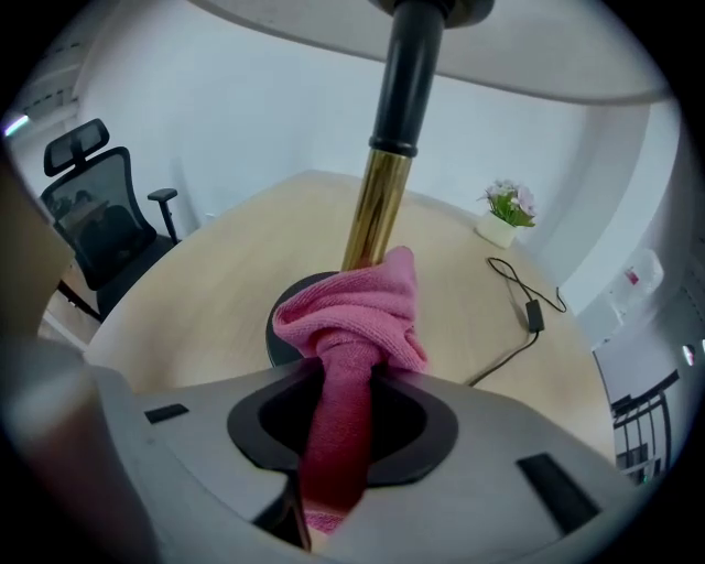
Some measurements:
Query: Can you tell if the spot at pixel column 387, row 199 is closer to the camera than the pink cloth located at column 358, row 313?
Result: Yes
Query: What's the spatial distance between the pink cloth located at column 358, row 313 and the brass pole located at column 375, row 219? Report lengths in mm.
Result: Around 53 mm.
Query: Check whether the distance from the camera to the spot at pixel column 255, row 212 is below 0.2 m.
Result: No
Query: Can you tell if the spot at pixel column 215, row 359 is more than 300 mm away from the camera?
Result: No
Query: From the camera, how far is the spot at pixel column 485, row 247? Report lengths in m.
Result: The depth is 0.385 m.
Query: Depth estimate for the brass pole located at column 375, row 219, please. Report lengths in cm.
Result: It's roughly 7.8 cm from the lens.
